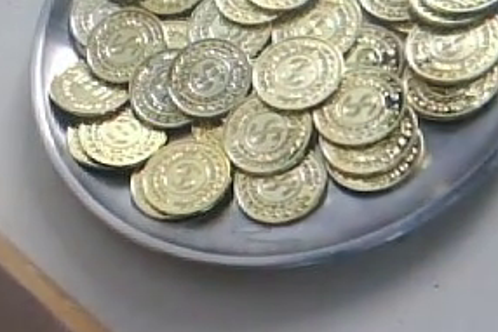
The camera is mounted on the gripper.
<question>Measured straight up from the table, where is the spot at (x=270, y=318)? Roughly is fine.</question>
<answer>It's 0 cm up.</answer>
